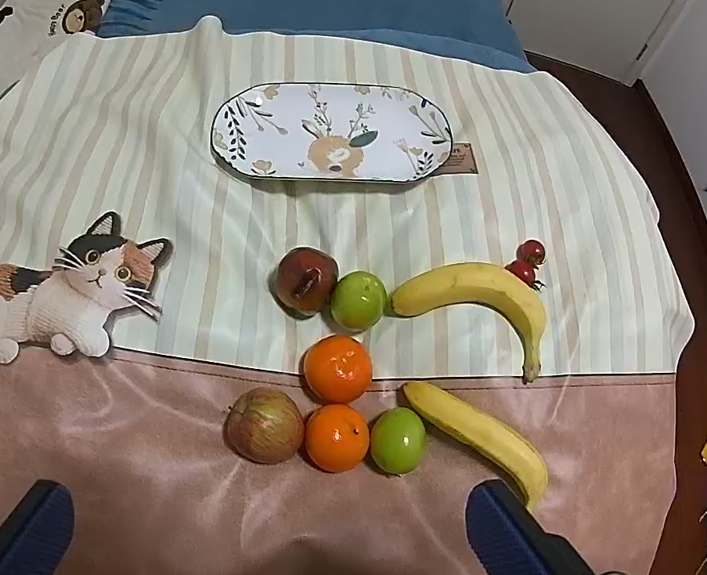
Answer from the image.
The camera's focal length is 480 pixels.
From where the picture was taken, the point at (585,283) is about 51.4 cm away.
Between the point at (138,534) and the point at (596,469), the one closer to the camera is the point at (138,534).
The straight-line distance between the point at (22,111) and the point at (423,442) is 68.2 cm.
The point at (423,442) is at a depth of 45.6 cm.
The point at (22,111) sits 55.1 cm from the camera.
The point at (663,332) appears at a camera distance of 51.5 cm.
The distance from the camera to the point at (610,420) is 47.7 cm.
